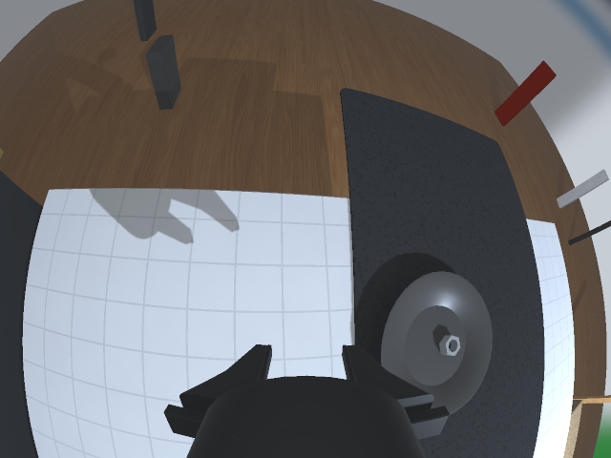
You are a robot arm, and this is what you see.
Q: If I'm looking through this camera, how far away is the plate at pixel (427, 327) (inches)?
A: 8.5 in.
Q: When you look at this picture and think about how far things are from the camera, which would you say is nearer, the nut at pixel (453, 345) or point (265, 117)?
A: The nut at pixel (453, 345).
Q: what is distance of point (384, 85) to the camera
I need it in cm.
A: 179.9 cm.
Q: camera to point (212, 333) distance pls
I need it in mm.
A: 184 mm.
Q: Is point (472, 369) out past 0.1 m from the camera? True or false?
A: True.
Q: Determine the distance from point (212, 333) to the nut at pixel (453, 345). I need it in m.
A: 0.227 m.
